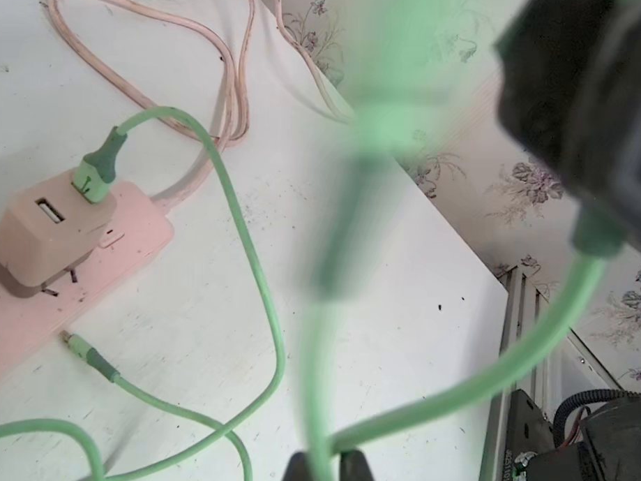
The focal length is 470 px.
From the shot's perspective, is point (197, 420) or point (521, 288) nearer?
point (197, 420)

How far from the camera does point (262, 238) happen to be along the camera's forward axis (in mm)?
373

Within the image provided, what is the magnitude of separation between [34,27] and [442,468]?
0.431m

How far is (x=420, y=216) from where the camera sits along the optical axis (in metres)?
0.562

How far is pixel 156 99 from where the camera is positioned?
373 millimetres

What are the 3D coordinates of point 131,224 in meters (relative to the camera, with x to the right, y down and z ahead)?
(-0.107, -0.009, 0.269)

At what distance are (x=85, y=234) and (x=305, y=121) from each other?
0.328 m

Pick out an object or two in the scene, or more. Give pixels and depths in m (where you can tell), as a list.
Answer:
- green cable (255, 265)
- loose green connector (88, 355): 0.245 m
- charger (43, 237): 0.190 m

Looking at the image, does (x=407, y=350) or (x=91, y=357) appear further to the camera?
(x=407, y=350)

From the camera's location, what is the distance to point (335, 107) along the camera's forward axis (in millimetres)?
559

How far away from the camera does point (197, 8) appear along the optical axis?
0.478 m

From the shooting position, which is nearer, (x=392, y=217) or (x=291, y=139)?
(x=291, y=139)

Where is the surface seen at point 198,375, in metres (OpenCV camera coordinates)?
(-0.071, 0.073, 0.282)

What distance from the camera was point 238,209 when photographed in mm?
360

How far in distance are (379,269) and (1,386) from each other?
310mm

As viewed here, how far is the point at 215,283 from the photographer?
32.2cm

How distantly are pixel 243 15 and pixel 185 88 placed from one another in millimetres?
180

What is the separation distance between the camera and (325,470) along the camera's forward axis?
9.2 cm
